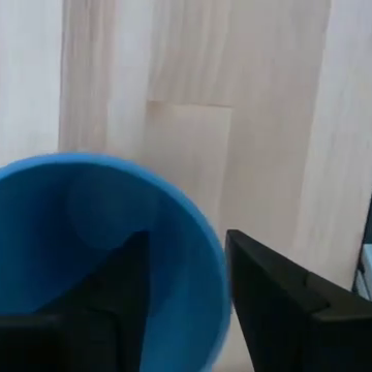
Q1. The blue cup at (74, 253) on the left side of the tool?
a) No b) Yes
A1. b)

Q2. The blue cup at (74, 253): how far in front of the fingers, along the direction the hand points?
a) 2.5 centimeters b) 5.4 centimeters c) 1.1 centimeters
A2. b)

